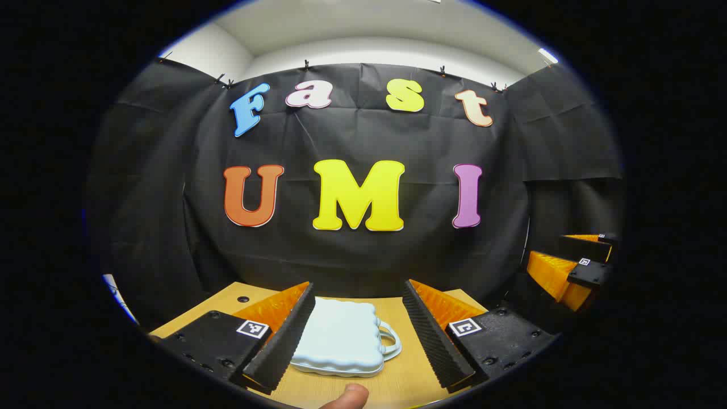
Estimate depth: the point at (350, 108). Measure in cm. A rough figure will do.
approx. 65 centimeters
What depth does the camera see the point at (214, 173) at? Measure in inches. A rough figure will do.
approx. 24 inches
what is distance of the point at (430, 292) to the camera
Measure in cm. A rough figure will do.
approx. 11 centimeters
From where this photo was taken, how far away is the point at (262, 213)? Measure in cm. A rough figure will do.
approx. 63 centimeters
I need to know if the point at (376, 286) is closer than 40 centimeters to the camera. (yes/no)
no
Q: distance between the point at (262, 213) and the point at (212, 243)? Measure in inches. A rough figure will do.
approx. 13 inches
